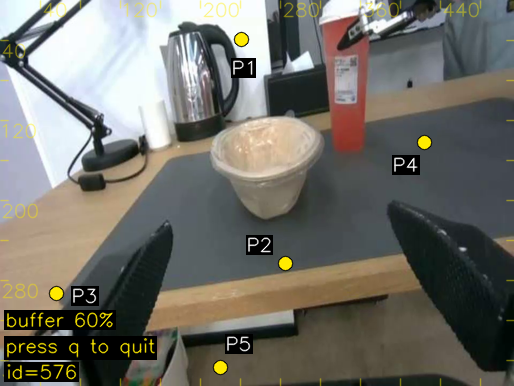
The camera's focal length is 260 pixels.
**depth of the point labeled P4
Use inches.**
Approx. 18.3 in.

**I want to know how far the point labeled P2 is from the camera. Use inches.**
Approx. 10.7 in.

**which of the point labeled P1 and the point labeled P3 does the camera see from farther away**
The point labeled P1.

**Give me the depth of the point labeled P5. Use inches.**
Approx. 46.3 in.

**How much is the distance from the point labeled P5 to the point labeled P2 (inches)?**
Approx. 42.0 in.

